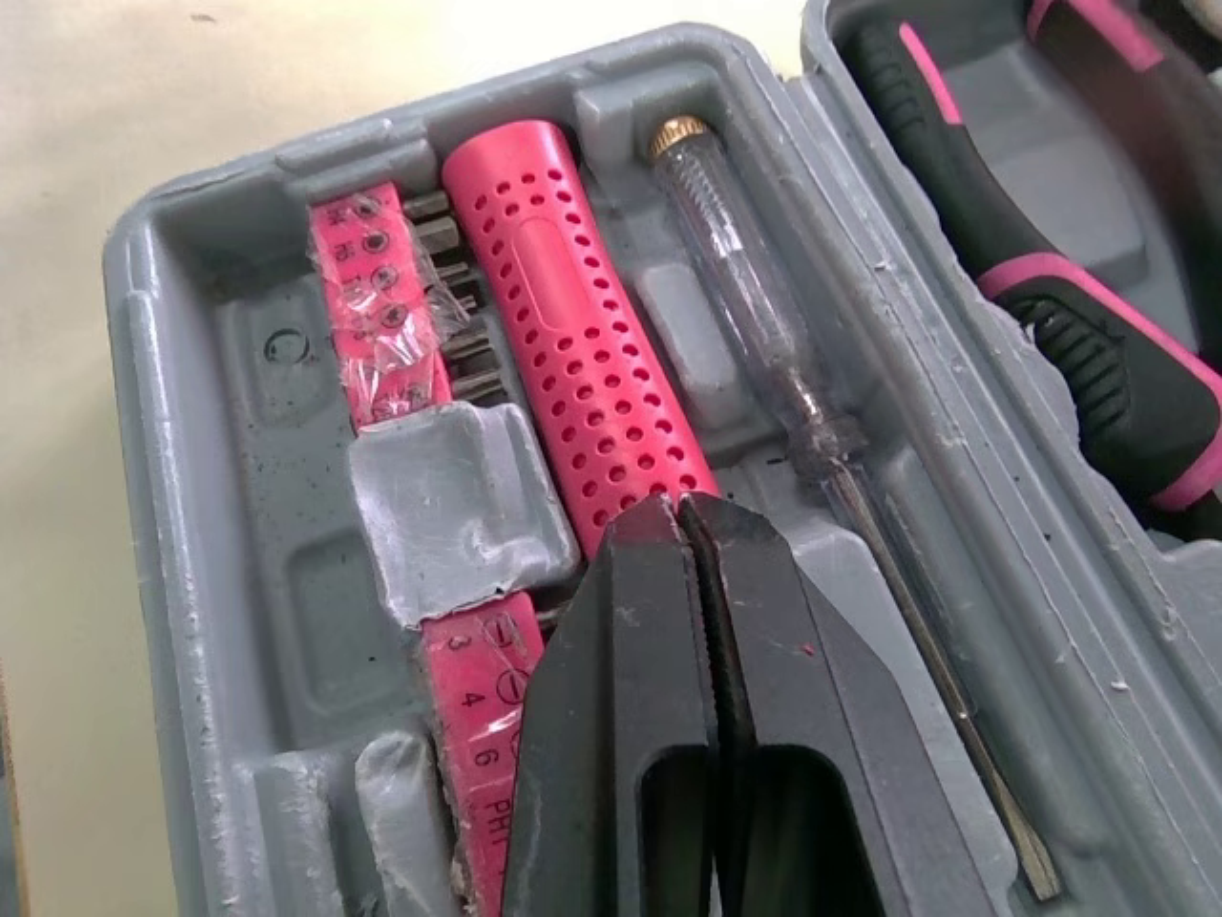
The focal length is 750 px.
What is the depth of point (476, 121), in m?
0.131
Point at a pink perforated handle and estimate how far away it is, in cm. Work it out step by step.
Location: (571, 325)
Endpoints: (514, 356), (631, 305)
Apparent size = sqrt((631 - 514)**2 + (356 - 305)**2) = 128 px
Physical size ~ 2.0 cm
Distance = focal length * physical size / apparent size = 750 * 2.0 / 128 = 11.7 cm
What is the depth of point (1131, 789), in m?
0.089
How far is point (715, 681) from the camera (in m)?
0.064
